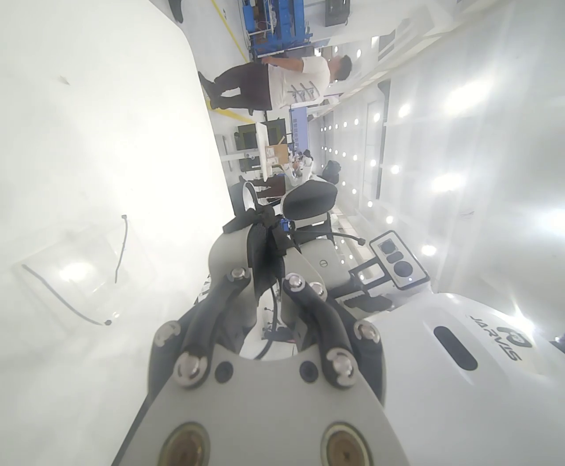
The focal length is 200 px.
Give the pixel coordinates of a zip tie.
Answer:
[122,250]

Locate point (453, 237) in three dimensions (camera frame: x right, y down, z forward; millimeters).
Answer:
(3098, 97, 3354)

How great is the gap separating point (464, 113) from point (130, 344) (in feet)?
15.257

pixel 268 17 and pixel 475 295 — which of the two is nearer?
pixel 475 295

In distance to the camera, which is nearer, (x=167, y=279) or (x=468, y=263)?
(x=167, y=279)

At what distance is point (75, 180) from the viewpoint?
0.780 feet

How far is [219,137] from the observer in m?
2.633

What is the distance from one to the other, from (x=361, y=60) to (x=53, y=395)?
6828mm

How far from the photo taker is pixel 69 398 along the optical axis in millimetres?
208

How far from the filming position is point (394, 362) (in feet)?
1.092

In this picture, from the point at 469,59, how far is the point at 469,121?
2.873ft

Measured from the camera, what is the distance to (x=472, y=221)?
3.064m

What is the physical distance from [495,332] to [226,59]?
426.2 centimetres

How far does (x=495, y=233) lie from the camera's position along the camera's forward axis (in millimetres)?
2793

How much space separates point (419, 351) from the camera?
0.327 meters

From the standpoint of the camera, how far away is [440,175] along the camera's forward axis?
3486 millimetres

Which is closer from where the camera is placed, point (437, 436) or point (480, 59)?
point (437, 436)

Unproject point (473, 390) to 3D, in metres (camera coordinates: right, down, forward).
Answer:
(0.270, 0.213, 0.263)
